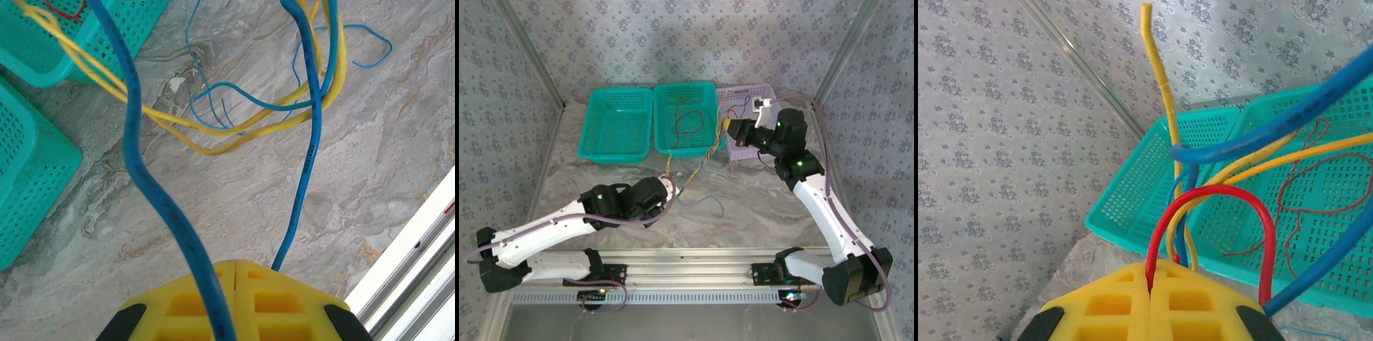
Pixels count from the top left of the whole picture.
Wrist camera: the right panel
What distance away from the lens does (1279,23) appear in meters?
0.442

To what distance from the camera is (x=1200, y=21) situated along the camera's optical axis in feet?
1.694

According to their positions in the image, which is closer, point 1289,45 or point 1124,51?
point 1289,45

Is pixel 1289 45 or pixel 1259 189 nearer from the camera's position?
pixel 1289 45

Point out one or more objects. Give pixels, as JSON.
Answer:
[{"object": "red cable", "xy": [1215, 190]}]

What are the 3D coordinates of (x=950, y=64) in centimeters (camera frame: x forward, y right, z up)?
(63.3, -45.2, 24.4)

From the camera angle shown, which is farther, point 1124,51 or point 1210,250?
point 1124,51

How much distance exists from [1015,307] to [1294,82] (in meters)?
0.868

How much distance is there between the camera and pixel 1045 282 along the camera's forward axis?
2.641 feet

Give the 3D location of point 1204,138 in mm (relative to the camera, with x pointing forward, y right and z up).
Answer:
(681, 143, 78)

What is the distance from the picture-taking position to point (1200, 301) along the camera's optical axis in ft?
0.236

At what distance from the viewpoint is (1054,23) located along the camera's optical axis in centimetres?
75.1

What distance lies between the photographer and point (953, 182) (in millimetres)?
650

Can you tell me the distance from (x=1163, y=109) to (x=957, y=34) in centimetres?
53.3

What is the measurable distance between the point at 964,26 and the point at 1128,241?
0.628 m

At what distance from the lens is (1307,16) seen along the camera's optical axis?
41.3 cm

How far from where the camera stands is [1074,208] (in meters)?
0.848

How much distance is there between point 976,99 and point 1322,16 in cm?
72.4
